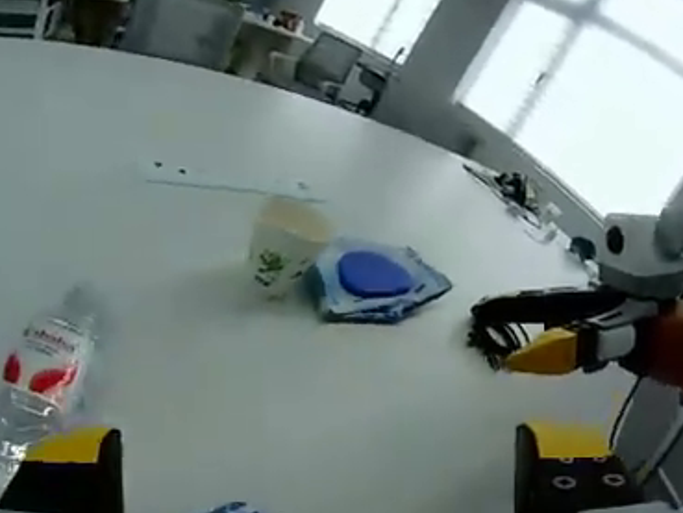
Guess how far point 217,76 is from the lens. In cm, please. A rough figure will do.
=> Point 217,76 sits about 89 cm away.
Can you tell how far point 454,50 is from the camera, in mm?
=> Around 2694 mm.
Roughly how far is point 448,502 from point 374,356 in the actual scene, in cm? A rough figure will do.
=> It comes to 16 cm.
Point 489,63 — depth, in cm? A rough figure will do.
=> 253 cm from the camera.
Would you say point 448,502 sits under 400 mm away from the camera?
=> yes
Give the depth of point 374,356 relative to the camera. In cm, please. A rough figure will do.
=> It's 38 cm away.
